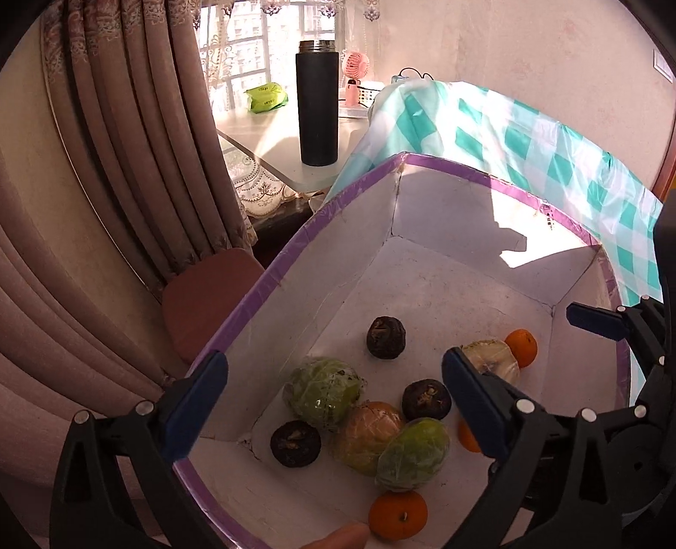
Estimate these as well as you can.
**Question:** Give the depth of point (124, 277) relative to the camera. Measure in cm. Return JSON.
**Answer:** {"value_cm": 50.0}

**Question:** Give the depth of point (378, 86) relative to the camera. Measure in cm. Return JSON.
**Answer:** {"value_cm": 69.8}

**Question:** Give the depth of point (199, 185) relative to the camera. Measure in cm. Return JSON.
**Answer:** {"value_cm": 58.6}

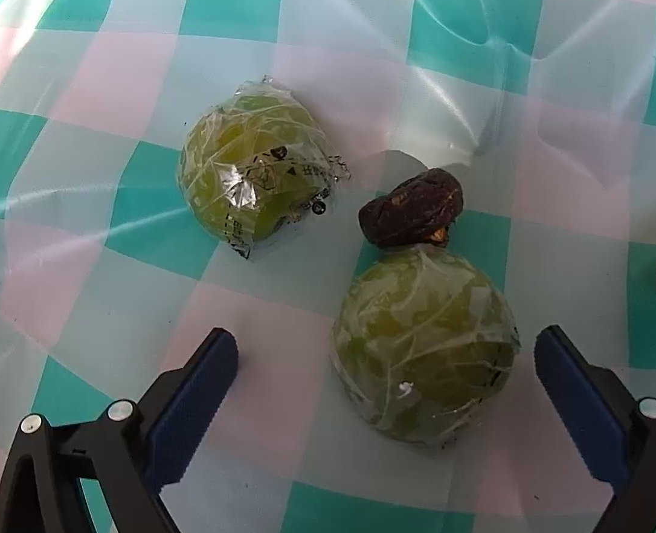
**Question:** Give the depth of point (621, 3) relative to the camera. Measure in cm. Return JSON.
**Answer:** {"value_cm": 8.7}

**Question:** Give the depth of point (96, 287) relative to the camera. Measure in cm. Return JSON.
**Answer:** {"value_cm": 14.1}

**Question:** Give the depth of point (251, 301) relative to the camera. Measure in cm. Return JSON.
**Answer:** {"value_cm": 13.5}

